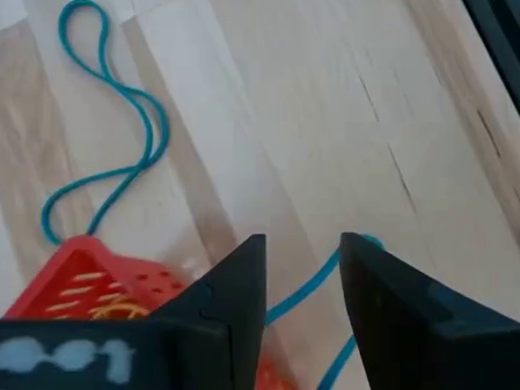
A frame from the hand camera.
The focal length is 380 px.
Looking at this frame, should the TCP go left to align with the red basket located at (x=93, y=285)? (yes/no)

yes

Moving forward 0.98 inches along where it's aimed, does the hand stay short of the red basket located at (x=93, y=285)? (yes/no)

no

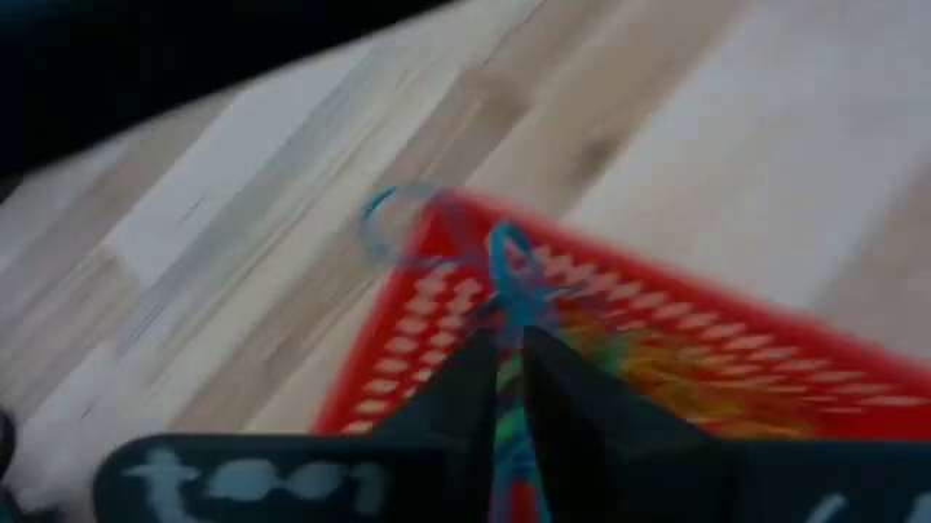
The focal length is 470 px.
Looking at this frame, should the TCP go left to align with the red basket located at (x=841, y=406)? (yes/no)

no

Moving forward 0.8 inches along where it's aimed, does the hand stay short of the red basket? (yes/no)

yes

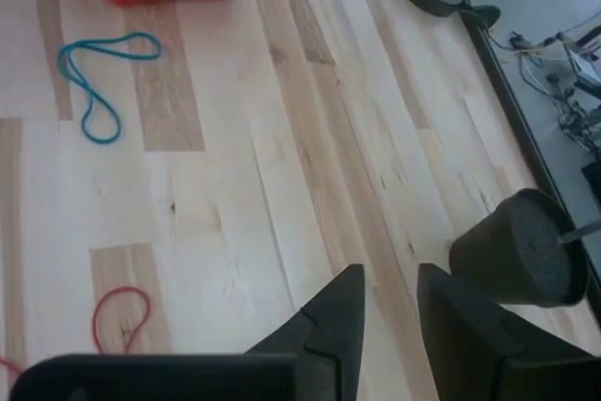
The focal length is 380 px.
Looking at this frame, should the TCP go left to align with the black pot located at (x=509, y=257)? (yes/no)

no

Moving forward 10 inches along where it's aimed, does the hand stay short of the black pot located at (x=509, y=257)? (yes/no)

no

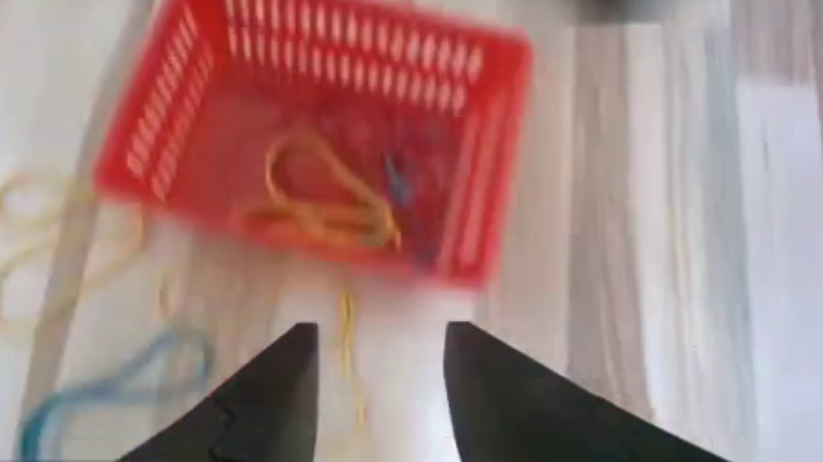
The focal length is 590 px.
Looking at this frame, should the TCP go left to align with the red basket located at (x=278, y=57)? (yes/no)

yes

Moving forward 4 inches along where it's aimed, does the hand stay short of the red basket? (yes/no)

yes

